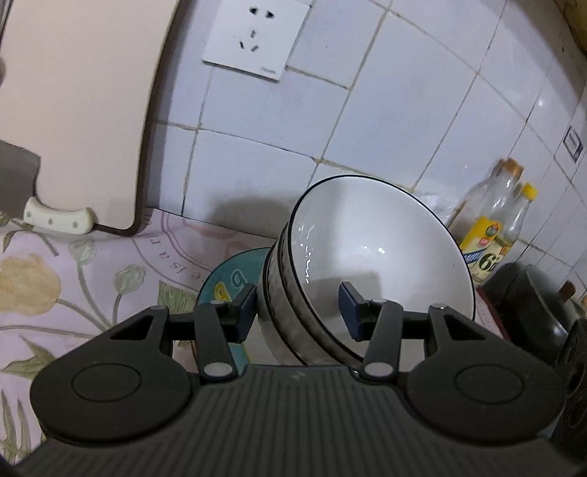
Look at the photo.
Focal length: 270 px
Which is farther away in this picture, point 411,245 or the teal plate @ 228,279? teal plate @ 228,279
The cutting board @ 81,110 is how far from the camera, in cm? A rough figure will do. 20
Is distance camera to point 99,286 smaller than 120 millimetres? Nope.
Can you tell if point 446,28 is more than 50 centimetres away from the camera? Nope.
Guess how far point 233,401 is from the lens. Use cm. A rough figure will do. 5
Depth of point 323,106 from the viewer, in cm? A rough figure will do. 29
